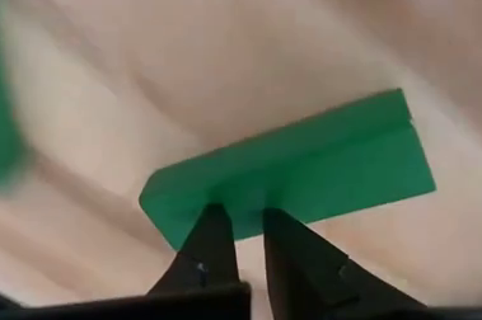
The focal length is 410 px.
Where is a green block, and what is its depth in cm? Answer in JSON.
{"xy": [294, 165], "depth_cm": 9.7}
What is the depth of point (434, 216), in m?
0.112
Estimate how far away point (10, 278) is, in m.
0.157
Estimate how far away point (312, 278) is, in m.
0.069
